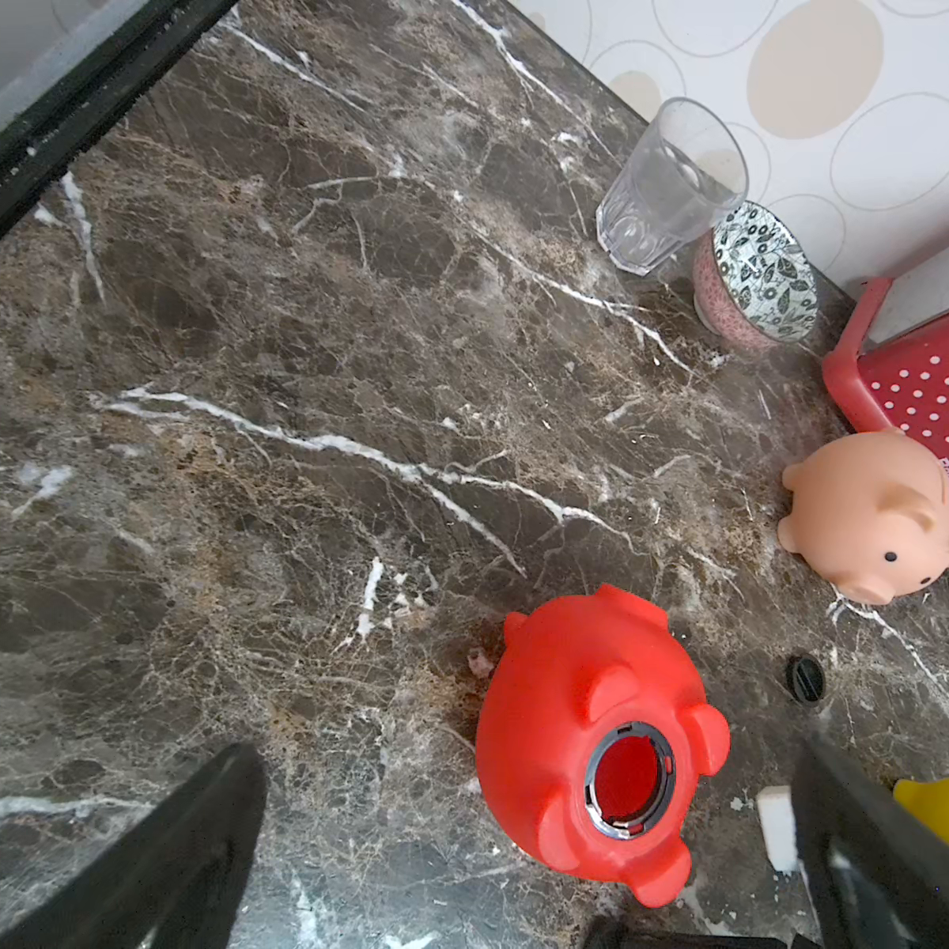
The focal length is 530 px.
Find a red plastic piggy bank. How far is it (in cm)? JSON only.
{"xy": [603, 733], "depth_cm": 21.7}
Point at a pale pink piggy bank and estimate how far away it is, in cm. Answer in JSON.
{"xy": [872, 528], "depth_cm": 36.2}
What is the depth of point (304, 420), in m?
0.29
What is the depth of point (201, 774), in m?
0.08
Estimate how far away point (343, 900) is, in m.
0.25
